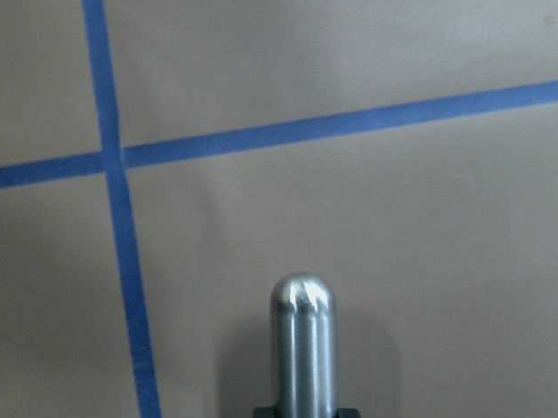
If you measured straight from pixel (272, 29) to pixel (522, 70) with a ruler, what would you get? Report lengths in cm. 11.5 cm
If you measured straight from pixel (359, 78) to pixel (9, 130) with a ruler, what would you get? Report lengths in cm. 16.0 cm
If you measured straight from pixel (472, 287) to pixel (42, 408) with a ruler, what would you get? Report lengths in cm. 20.2 cm
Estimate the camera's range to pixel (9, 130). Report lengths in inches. 7.3 in
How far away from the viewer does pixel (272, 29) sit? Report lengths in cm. 18.7 cm
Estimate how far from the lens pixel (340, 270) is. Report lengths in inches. 7.3 in
